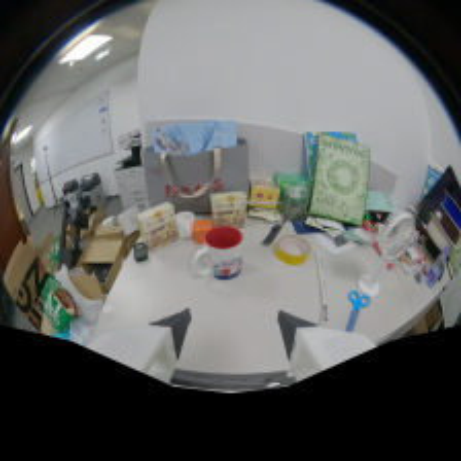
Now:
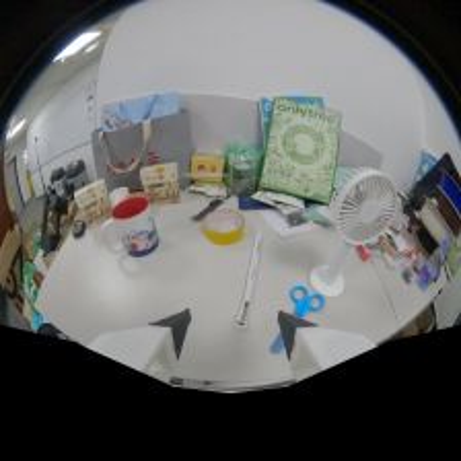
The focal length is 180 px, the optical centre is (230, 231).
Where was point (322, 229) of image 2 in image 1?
[358, 247]
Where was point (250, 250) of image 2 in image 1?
[315, 267]
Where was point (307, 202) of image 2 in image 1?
[346, 225]
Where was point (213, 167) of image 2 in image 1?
[269, 196]
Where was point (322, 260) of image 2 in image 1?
[363, 271]
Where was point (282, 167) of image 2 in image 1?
[328, 197]
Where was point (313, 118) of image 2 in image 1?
[350, 153]
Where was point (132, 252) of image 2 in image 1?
[222, 275]
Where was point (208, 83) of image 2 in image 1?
[260, 114]
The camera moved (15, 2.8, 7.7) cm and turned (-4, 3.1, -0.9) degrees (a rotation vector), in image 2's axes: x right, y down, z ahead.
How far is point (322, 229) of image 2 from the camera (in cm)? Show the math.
Match in image 1: (358, 247)
Lens distortion: too large to triangulate
Depth ≈ 40.2 cm
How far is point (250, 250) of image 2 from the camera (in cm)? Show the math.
Match in image 1: (315, 267)
Lens distortion: too large to triangulate
Depth ≈ 34.7 cm
